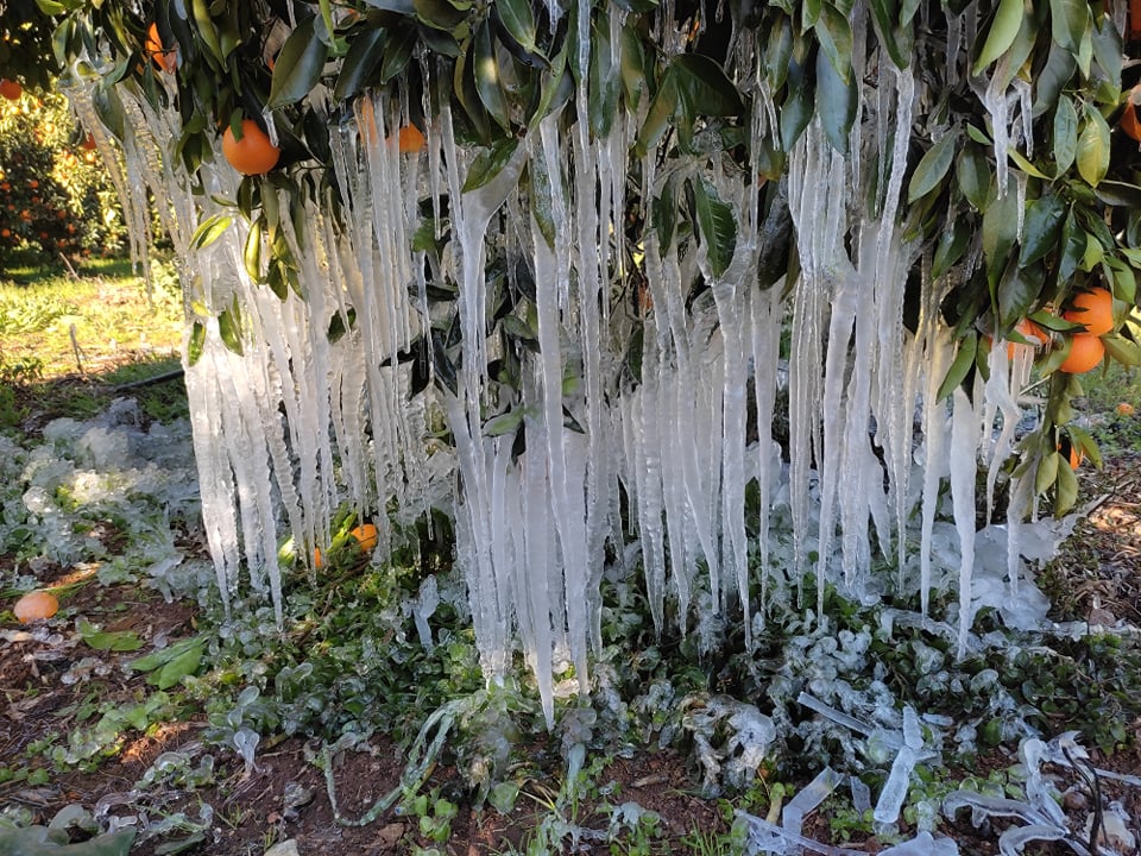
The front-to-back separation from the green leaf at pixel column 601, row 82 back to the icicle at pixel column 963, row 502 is 1.4ft.
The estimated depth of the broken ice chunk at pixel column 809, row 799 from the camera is 4.9ft.
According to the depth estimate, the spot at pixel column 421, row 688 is 5.7ft from the camera.
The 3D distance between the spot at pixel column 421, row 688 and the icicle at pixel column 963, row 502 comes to 3.0ft.
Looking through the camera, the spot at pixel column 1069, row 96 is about 4.1ft away.
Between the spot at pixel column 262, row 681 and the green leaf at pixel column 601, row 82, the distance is 3.9ft.
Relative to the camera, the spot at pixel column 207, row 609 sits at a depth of 6.8ft.
